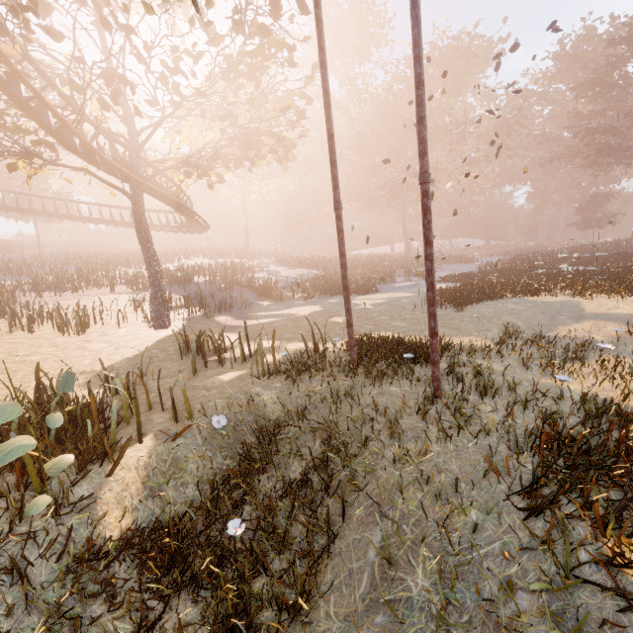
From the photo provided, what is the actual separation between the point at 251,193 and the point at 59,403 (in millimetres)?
48721

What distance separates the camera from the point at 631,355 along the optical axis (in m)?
8.02

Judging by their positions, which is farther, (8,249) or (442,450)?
(8,249)

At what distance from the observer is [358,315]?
14500mm

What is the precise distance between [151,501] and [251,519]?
1.63 metres

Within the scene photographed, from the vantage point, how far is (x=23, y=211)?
91.3 feet

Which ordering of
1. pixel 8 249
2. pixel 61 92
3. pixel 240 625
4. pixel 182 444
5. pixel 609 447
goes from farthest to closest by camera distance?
pixel 8 249 > pixel 61 92 > pixel 182 444 > pixel 609 447 > pixel 240 625

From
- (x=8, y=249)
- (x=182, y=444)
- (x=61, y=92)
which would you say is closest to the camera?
(x=182, y=444)

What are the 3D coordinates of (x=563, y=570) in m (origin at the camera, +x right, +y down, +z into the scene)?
(2.13, 2.19, 2.73)

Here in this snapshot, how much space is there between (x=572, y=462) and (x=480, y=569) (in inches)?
83.8

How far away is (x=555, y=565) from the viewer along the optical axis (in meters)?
2.84

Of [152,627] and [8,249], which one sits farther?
[8,249]

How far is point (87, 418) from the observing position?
208 inches

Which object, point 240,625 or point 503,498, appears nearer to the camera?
point 240,625

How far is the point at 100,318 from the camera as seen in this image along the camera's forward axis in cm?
1528

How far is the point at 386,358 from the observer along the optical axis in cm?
789

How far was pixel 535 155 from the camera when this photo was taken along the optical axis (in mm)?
55469

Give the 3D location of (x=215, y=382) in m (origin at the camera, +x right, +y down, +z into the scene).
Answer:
(-2.58, 1.67, 8.05)

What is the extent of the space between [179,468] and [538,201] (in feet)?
261

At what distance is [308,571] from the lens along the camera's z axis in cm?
355

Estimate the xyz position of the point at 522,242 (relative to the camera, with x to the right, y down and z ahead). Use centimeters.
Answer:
(4386, -1567, 6731)

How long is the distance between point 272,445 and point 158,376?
2.90 m

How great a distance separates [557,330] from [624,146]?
42.0 m
